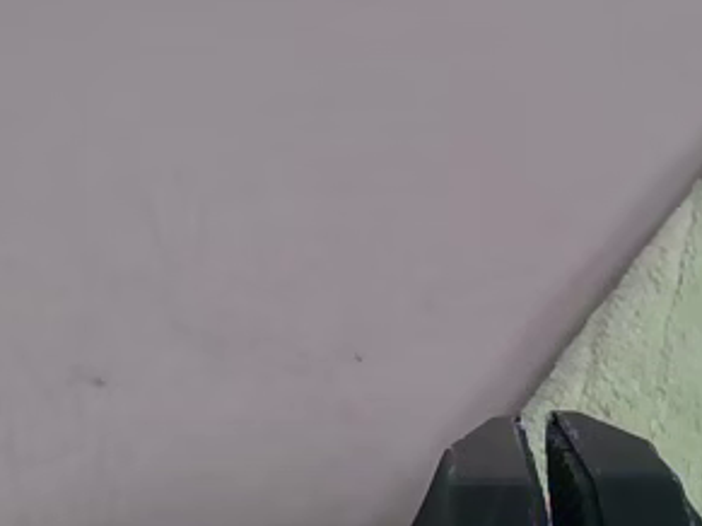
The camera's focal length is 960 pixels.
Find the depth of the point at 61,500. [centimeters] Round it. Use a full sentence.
From the viewpoint of this photo, the point at 61,500 is 16 cm away.
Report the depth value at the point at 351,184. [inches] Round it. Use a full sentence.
The range from the camera to the point at 351,184 is 9 in.
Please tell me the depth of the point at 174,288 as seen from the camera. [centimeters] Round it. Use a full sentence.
Looking through the camera, the point at 174,288 is about 20 cm away.
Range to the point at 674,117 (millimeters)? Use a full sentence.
The point at 674,117 lies at roughly 274 mm from the camera.
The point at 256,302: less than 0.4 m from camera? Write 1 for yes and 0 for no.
1
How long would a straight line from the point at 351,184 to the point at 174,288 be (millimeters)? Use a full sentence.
The distance of the point at 351,184 from the point at 174,288 is about 55 mm.
